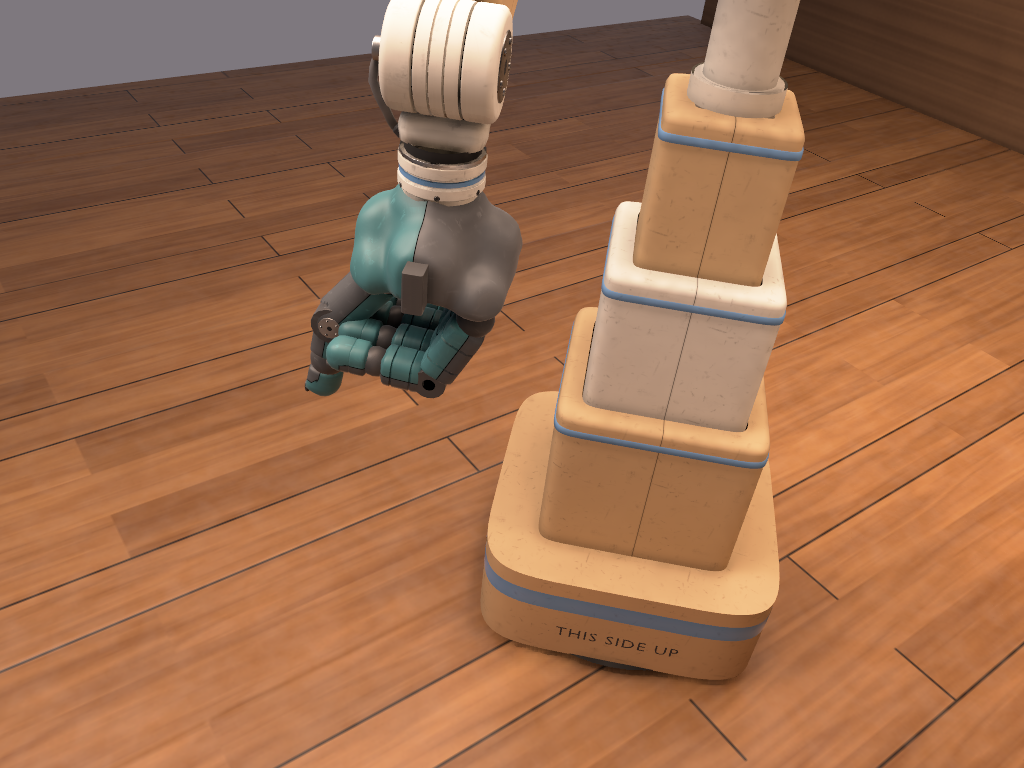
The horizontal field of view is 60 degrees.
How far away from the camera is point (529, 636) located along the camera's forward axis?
153.0 cm

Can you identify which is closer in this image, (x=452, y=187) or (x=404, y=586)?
(x=452, y=187)

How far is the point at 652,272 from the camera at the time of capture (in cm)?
123.6

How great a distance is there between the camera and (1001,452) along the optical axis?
6.964ft

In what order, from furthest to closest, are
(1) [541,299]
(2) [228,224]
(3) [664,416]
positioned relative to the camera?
(2) [228,224] > (1) [541,299] > (3) [664,416]

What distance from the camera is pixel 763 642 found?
1616 mm

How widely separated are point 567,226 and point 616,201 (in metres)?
0.28

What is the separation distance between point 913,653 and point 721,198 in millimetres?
993

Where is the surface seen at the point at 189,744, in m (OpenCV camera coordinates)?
(-0.500, 0.559, 1.365)

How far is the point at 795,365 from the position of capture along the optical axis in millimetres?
2337

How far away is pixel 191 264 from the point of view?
8.082ft

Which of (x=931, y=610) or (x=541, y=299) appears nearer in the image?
(x=931, y=610)

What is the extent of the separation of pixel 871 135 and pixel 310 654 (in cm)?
331.4

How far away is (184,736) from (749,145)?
1205 millimetres

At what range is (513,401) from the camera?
6.919 ft

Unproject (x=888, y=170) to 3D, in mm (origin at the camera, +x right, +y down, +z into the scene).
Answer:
(1486, -842, 3473)

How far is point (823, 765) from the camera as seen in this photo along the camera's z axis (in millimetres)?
1433

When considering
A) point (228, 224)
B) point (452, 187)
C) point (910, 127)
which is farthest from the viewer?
point (910, 127)

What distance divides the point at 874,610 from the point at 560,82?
9.553 feet

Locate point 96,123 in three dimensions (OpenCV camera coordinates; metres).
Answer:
(-1.488, -0.933, 3.151)

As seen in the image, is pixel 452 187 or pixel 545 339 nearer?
pixel 452 187

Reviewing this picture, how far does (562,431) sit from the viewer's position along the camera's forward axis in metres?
1.35

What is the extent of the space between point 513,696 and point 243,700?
442 mm
